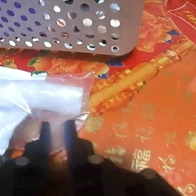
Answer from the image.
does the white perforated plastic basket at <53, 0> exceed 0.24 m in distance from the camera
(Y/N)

N

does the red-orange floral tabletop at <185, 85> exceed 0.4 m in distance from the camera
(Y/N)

N

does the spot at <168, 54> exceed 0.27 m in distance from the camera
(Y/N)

N

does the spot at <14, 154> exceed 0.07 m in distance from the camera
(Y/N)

Y

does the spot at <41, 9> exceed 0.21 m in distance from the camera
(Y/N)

N

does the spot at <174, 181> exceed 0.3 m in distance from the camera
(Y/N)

N

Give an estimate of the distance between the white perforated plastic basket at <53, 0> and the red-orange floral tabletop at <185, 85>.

About 0.145 m, straight-line.

